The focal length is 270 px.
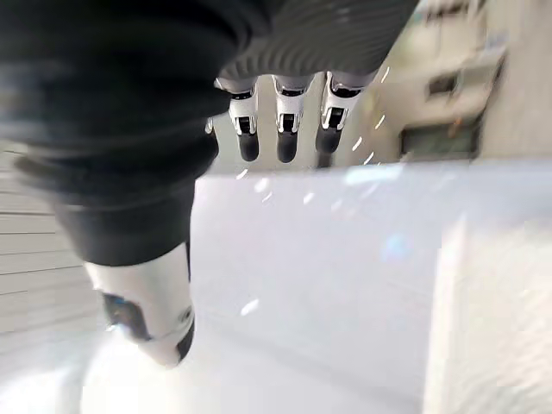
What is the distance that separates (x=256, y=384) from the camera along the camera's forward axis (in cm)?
83.5

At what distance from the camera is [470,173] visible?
697mm

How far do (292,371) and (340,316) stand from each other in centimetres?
21.5

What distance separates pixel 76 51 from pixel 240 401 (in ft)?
3.266

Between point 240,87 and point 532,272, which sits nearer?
point 240,87

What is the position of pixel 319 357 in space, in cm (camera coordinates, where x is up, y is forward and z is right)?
(-40.3, 78.3, 16.7)

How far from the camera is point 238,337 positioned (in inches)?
35.86

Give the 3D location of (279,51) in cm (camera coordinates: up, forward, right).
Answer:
(5.7, 9.3, 0.6)

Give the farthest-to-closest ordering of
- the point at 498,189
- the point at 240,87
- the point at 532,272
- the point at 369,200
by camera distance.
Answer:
the point at 369,200 → the point at 498,189 → the point at 532,272 → the point at 240,87

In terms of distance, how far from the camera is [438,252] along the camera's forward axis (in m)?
0.716

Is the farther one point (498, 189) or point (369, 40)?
point (498, 189)

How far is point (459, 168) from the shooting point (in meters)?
0.715

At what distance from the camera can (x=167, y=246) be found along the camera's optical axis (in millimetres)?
66

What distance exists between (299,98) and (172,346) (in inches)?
5.54

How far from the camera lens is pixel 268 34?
82 mm

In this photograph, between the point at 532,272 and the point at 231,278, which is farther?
the point at 231,278

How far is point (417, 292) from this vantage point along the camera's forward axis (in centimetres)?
72.4

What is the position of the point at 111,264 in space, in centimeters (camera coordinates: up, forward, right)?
(-1.1, 6.4, -3.5)

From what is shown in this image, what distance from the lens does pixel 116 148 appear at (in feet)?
0.166

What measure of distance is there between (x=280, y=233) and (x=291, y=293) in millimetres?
212

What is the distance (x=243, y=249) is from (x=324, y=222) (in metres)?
0.317

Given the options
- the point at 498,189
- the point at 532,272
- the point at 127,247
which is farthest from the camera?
the point at 498,189

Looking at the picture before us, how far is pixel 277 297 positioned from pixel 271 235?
22.1 cm
